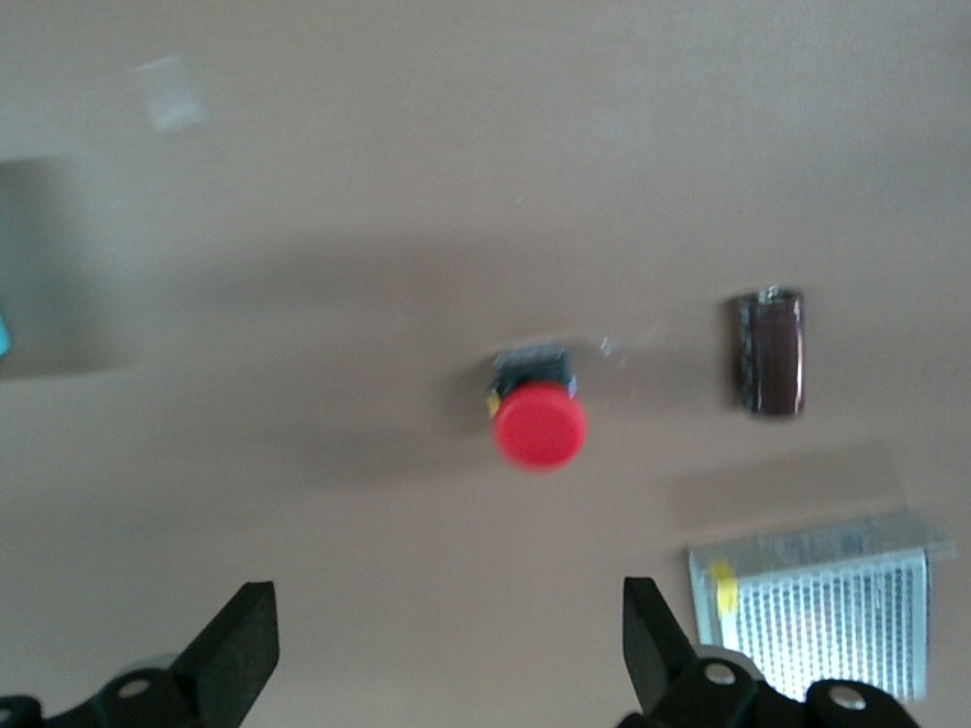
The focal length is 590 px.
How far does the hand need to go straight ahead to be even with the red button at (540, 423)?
8.1 cm

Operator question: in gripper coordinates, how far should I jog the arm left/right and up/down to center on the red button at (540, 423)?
right: 3.1 cm / up: 3.3 cm

